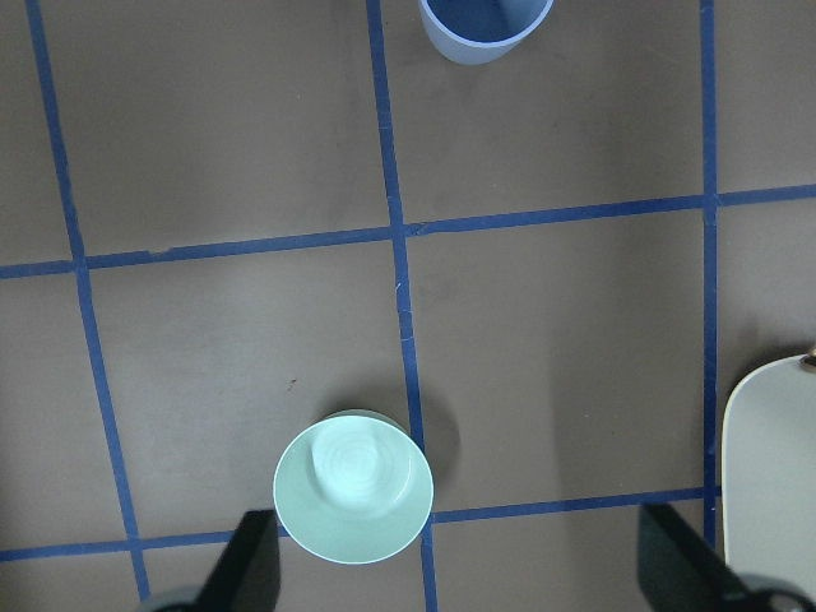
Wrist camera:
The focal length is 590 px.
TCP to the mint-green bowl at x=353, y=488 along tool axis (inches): 12.2
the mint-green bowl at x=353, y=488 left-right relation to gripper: left
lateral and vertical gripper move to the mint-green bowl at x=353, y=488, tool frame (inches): left 2.3; down 5.0
